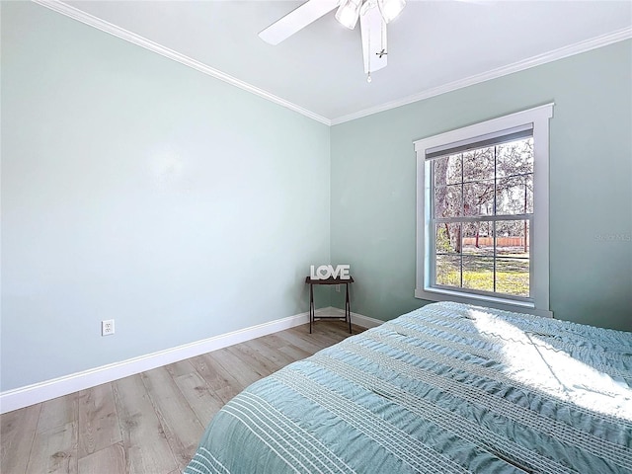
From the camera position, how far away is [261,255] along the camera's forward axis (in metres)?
3.01

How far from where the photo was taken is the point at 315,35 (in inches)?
79.7

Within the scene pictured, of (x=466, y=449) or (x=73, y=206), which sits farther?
(x=73, y=206)

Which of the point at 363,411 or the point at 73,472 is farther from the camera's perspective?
the point at 73,472

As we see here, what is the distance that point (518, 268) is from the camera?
2.46 meters

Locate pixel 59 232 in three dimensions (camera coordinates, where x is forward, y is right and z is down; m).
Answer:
(1.88, -1.74, -0.03)

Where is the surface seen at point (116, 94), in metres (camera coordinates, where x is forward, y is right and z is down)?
(2.08, -1.50, -1.07)

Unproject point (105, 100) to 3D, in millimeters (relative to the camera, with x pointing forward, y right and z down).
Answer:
(2031, -1545, -1002)

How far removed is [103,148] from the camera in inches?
79.8

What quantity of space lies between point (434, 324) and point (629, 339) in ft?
2.91

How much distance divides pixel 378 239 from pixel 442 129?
131 centimetres

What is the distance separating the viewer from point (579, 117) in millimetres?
2107

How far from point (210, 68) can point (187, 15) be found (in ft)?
2.11

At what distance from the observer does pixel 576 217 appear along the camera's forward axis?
6.95 feet

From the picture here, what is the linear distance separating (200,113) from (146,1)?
834mm

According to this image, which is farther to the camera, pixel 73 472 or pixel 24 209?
pixel 24 209

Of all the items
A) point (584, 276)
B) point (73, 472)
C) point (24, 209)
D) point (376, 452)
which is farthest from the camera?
point (584, 276)

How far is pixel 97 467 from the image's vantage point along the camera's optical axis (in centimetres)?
133

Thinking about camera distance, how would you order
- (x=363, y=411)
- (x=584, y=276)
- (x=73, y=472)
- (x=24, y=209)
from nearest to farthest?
(x=363, y=411), (x=73, y=472), (x=24, y=209), (x=584, y=276)

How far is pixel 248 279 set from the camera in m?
2.91

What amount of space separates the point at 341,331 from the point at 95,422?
7.28 feet

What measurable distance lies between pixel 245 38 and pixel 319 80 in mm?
827

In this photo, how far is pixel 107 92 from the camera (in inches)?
80.3
